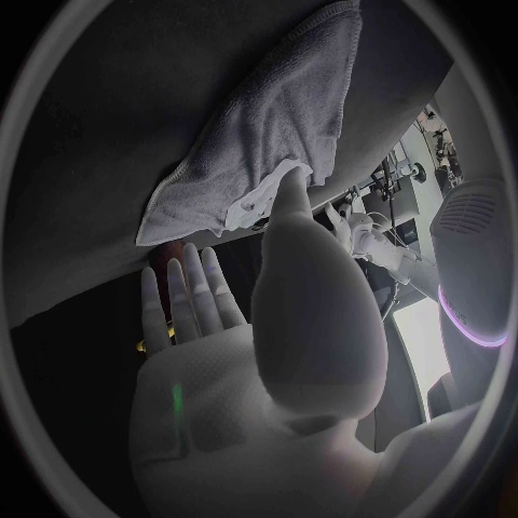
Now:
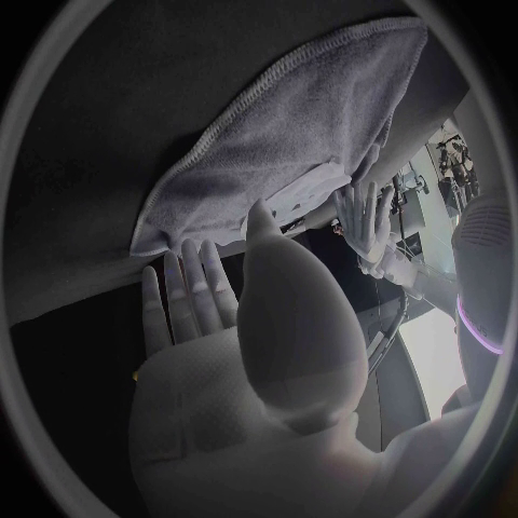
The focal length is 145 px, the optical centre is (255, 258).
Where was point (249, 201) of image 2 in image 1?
[227, 196]
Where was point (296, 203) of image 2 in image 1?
[269, 196]
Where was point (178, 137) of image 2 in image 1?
[164, 167]
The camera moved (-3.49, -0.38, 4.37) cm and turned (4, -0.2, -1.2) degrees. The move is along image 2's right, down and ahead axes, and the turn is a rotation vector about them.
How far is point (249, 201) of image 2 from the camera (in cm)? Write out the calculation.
Same point in image 1: (227, 196)
Lens distortion: too large to triangulate
Depth ≈ 16.9 cm
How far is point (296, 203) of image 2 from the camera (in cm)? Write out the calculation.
Same point in image 1: (269, 196)
Lens distortion: too large to triangulate
Depth ≈ 24.7 cm
